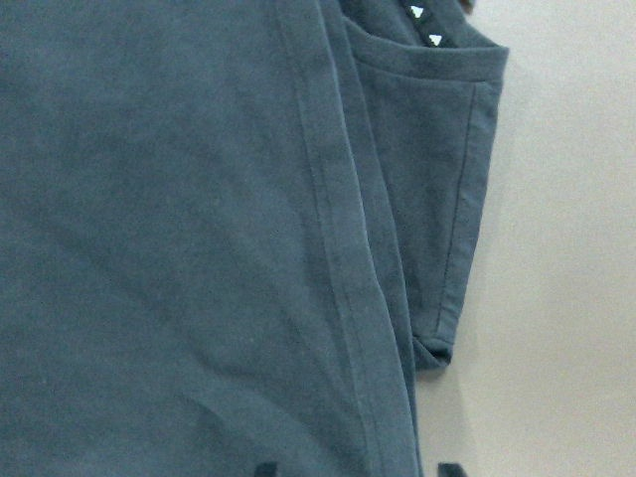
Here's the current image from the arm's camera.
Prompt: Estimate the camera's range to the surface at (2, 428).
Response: approximately 19.9cm

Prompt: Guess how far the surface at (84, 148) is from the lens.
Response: approximately 22.6cm

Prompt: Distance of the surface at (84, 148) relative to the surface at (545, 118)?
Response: approximately 23.1cm

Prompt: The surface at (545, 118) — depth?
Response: approximately 23.4cm

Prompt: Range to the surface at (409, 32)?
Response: approximately 23.7cm

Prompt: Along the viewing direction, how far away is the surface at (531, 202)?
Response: approximately 22.9cm

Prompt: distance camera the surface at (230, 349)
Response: approximately 21.3cm

